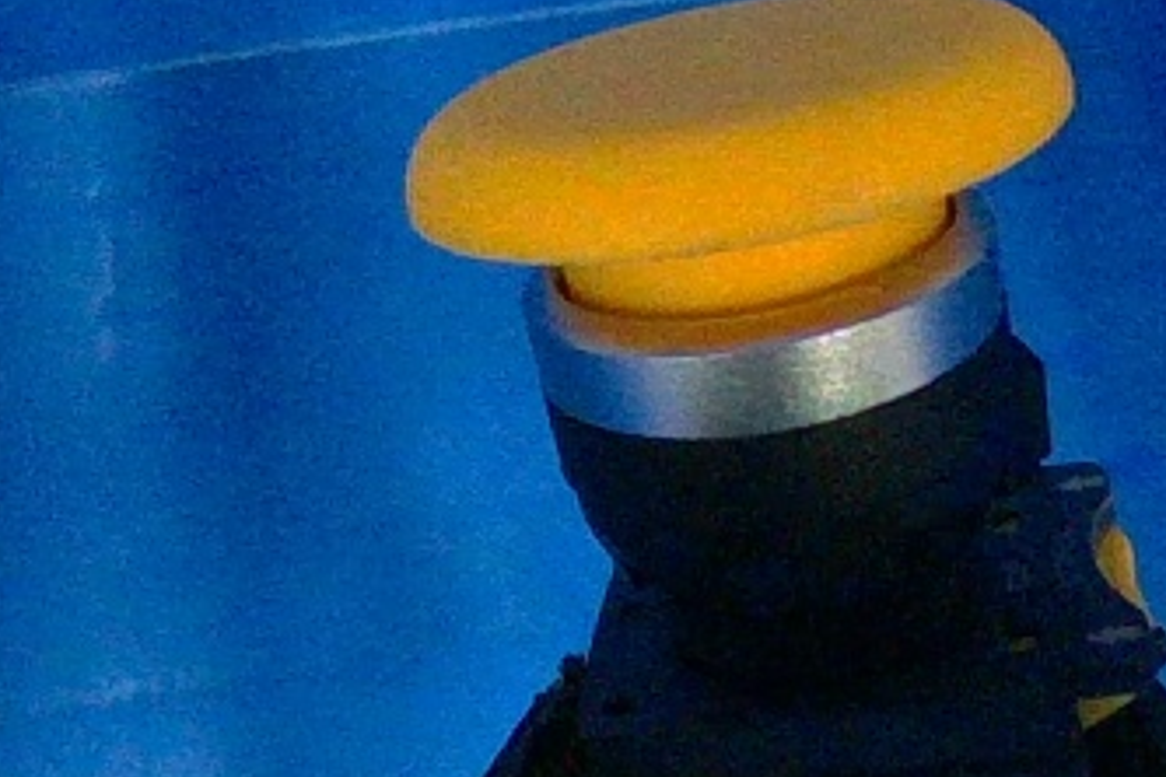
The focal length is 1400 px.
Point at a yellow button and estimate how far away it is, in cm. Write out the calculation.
Pixel: (726, 155)
Edges: (409, 215), (1071, 95)
Apparent span = sqrt((1071 - 409)^2 + (215 - 95)^2) = 673 px
Physical span: about 3.8 cm
Distance = focal length * physical span / apparent span = 1400 * 3.8 / 673 = 7.9 cm
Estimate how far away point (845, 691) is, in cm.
8.6
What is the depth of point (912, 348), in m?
0.078
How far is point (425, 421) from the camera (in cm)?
25.5
